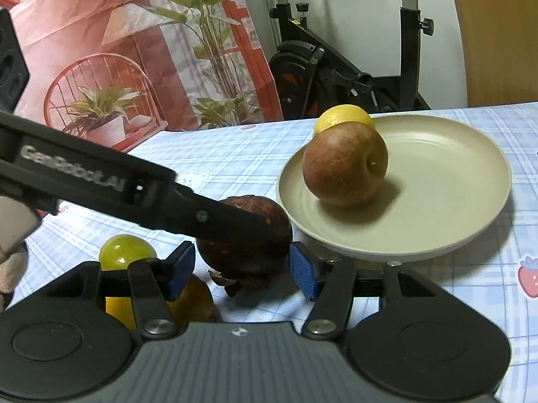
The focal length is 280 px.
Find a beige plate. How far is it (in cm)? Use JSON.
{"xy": [464, 194], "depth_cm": 15.4}
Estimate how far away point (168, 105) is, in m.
0.96
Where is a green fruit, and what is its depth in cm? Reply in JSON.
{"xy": [127, 253], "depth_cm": 18.5}
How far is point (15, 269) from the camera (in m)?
0.09
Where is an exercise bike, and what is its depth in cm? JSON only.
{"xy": [350, 67], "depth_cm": 87.3}
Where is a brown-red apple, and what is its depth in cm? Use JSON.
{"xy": [345, 164], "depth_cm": 16.8}
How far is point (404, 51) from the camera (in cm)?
67.0
